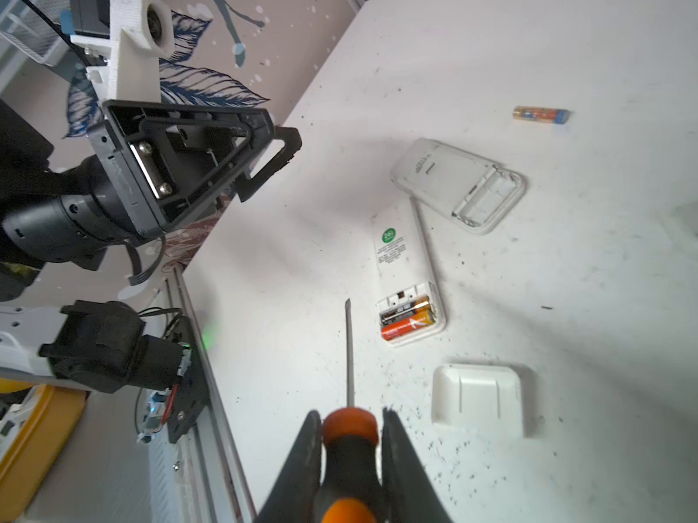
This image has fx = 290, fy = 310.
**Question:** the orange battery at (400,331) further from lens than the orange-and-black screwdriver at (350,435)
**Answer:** yep

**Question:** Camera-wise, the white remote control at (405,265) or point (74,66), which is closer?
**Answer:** The white remote control at (405,265) is closer to the camera.

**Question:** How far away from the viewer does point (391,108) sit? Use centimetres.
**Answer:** Somewhere near 39.9cm.

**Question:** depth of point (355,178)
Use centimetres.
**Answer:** It's about 38.0cm away.

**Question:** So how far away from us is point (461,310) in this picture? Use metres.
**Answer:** Its depth is about 0.219m.

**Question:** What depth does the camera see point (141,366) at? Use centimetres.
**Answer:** Looks like 38.2cm.

